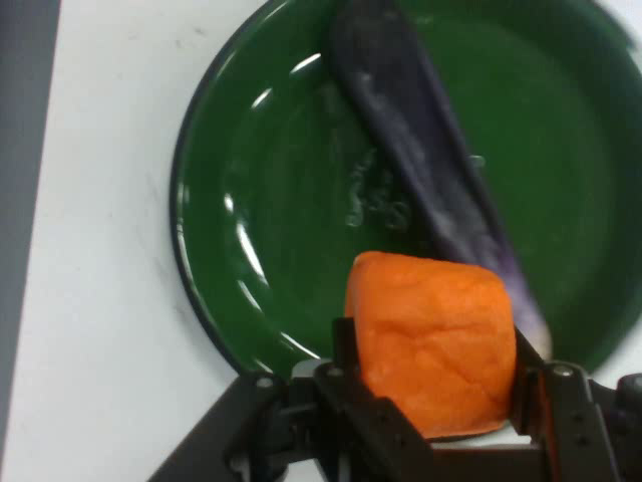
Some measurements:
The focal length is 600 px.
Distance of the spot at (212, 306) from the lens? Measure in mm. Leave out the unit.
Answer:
275
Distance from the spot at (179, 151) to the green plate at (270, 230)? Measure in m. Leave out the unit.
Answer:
0.055
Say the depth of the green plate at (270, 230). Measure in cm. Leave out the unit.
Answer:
28.9
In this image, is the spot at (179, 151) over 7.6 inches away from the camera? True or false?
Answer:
True
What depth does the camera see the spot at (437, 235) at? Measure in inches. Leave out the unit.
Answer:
10.2
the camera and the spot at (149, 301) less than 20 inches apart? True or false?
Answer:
True
